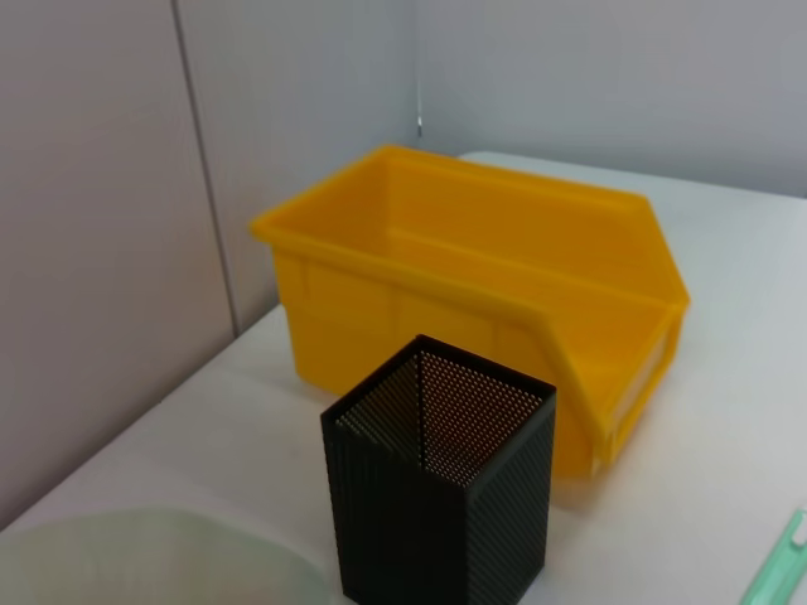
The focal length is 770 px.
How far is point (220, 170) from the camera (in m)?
0.512
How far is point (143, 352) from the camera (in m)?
0.479
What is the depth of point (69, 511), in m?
0.419
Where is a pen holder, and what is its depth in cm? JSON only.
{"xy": [441, 504], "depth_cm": 28.4}
